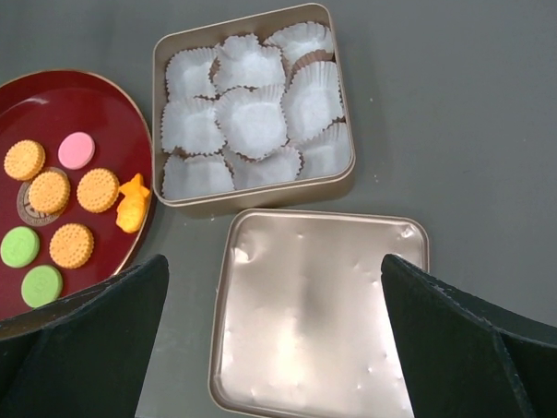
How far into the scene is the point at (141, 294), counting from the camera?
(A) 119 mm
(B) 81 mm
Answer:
A
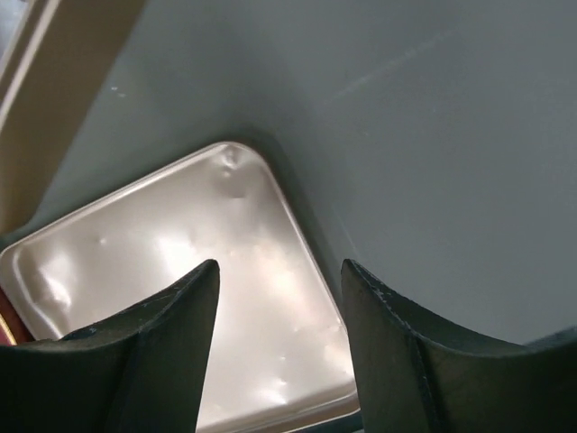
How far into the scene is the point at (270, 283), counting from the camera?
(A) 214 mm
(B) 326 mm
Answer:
A
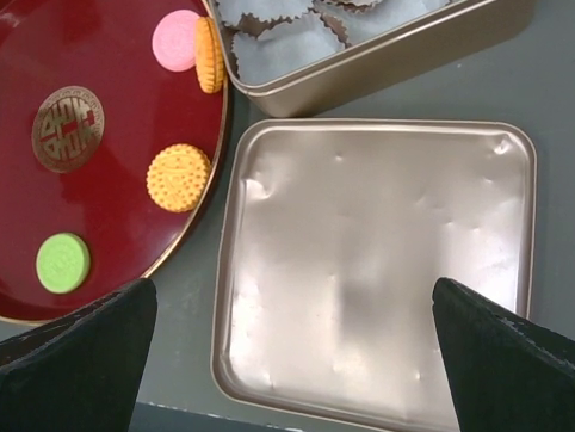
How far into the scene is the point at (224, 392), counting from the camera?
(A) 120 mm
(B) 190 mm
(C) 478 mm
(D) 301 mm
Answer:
D
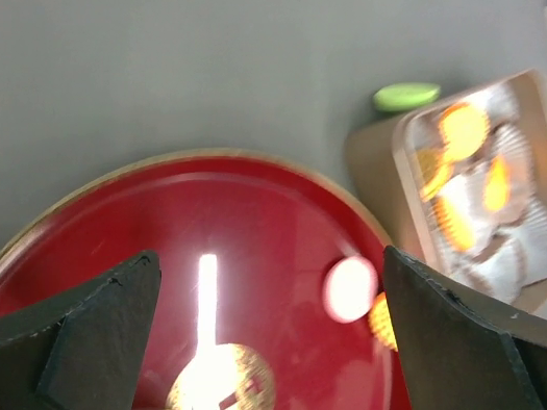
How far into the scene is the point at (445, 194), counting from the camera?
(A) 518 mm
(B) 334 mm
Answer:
B
